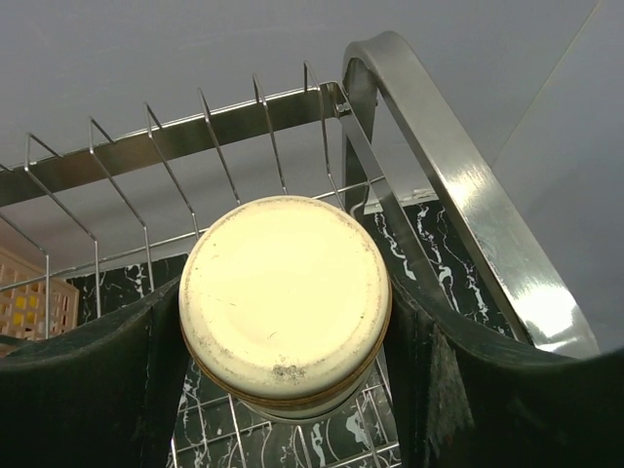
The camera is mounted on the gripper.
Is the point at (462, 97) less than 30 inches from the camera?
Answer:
Yes.
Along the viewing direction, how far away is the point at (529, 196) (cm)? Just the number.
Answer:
51.4
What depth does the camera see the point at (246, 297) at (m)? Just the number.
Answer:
0.112
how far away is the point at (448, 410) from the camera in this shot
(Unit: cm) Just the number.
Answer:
8.5
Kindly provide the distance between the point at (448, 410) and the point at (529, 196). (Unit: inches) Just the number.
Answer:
20.1
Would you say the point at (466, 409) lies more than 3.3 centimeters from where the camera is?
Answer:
Yes.
